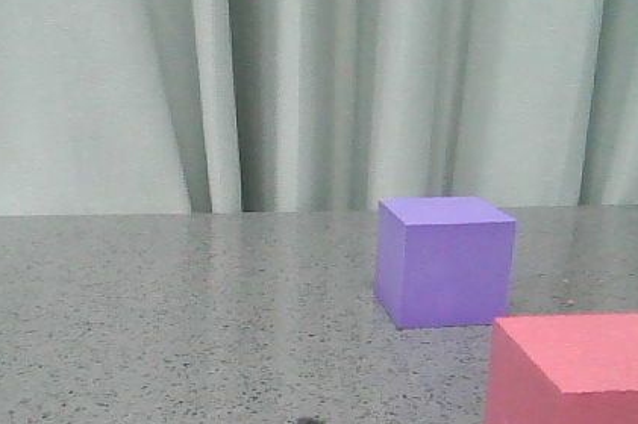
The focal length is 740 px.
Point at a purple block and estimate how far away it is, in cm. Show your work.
Location: (443, 273)
Edges: (376, 261), (511, 261)
Size in pixels = 511 - 376 = 135 px
Physical size: about 7.9 cm
Depth = focal length * physical size / size in pixels = 740 * 7.9 / 135 = 43.3 cm
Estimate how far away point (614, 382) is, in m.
0.224
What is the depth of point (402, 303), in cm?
40.5
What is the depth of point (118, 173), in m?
0.635
